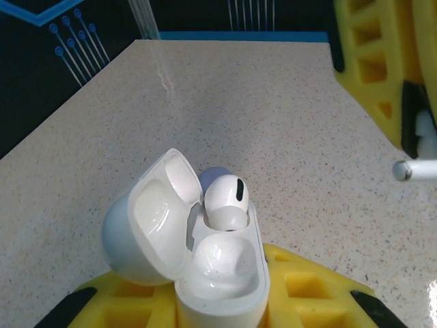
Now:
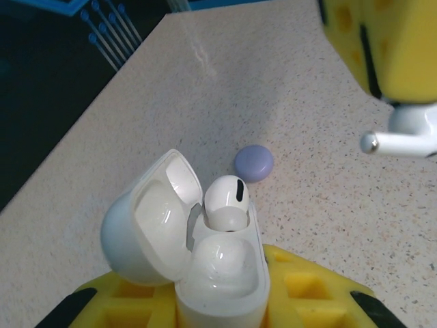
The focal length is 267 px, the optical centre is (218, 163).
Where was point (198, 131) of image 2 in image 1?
[163, 151]
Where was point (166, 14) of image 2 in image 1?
[135, 40]
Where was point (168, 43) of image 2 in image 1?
[136, 66]
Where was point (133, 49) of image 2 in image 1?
[100, 68]
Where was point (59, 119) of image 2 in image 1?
[12, 128]
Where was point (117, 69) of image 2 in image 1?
[81, 84]
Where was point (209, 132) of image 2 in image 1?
hidden
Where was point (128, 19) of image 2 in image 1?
[97, 38]
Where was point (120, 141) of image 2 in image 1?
[80, 155]
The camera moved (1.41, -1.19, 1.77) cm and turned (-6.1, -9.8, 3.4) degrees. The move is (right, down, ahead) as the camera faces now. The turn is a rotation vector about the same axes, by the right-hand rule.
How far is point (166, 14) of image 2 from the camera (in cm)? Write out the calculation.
Same point in image 1: (135, 40)
Lens distortion: small
Without the rotation = (135, 40) rotated by (6.1, 9.8, -3.4) degrees = (172, 14)
Shift in x = 172 - 166 = 6 px, too small to triangulate
Depth by eye ~ 72.2 cm
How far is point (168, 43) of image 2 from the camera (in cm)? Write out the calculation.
Same point in image 1: (136, 66)
Lens distortion: small
Without the rotation = (136, 66) rotated by (6.1, 9.8, -3.4) degrees = (175, 41)
Shift in x = 175 - 168 = 7 px, too small to triangulate
Depth by eye ~ 61.8 cm
